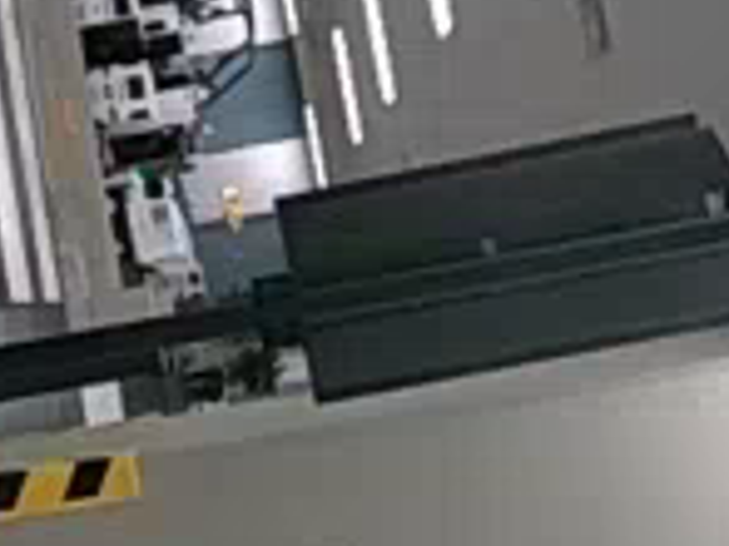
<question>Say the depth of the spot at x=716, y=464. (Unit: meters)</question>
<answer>It's about 2.477 m away.</answer>
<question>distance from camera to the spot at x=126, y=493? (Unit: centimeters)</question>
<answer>That's 233.4 cm.</answer>
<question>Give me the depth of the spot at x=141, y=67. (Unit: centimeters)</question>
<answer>Its depth is about 763.1 cm.</answer>
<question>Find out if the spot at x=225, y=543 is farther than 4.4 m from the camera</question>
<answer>no</answer>
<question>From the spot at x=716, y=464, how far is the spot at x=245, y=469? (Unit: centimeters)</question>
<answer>I'd say 99.6 cm.</answer>
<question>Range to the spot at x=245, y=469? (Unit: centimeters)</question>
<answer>237.1 cm.</answer>
